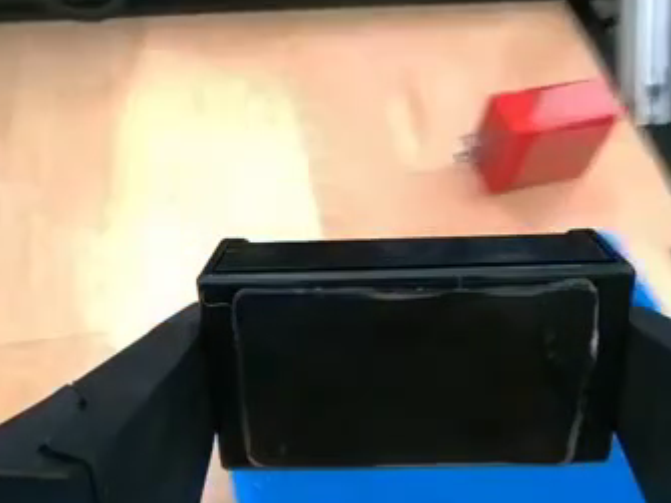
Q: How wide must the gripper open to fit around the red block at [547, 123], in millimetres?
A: 64 millimetres
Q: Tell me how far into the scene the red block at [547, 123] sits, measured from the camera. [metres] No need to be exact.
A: 0.29 metres
